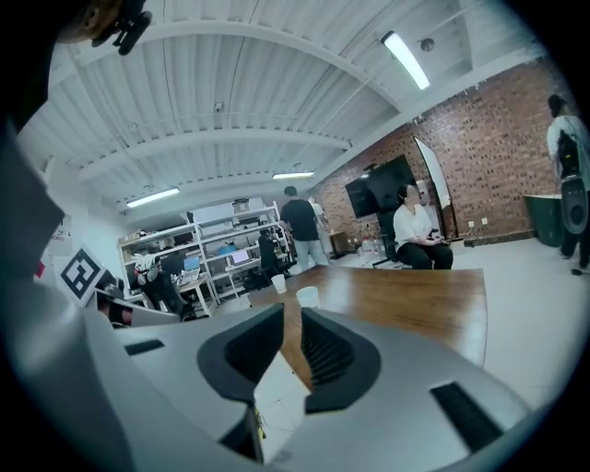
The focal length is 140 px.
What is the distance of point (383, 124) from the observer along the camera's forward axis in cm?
216.0

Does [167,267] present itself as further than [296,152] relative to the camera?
No

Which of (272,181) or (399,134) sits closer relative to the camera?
(399,134)

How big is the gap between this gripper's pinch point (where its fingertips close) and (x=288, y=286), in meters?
0.78

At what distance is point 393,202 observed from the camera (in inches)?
62.84

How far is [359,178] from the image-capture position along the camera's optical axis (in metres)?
2.29

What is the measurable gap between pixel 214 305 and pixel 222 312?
34.0cm

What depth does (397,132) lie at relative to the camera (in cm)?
199.5

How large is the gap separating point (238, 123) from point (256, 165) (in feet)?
4.61

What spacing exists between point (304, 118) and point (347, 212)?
8.249ft

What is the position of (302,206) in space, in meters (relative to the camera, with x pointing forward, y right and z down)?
(1.986, 0.123, -0.384)

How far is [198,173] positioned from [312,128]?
260.0cm

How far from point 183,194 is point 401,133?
498.9cm

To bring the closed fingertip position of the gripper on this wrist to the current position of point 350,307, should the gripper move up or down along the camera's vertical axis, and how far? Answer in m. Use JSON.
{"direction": "down", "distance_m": 0.205}

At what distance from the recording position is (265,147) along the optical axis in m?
2.57

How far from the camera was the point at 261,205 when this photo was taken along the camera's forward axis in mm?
5070

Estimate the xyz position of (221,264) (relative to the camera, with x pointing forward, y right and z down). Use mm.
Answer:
(3493, -1976, 836)

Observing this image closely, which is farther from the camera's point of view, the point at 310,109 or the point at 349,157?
the point at 349,157

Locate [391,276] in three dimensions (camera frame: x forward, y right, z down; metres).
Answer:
(0.531, 0.431, 0.190)

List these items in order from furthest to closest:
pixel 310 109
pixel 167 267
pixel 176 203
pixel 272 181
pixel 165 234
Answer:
1. pixel 272 181
2. pixel 176 203
3. pixel 165 234
4. pixel 167 267
5. pixel 310 109

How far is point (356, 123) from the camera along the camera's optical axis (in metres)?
2.39

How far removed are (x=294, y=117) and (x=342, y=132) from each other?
1.32 metres

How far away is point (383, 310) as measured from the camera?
35.2cm

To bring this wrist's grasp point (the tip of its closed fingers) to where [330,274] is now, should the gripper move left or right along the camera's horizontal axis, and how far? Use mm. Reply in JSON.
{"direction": "right", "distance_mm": 230}

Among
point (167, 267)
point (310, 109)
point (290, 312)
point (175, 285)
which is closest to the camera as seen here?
point (290, 312)

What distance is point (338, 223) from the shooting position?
4007mm

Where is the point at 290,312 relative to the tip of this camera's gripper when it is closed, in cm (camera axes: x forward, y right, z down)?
(41.4, -0.7, 26.7)
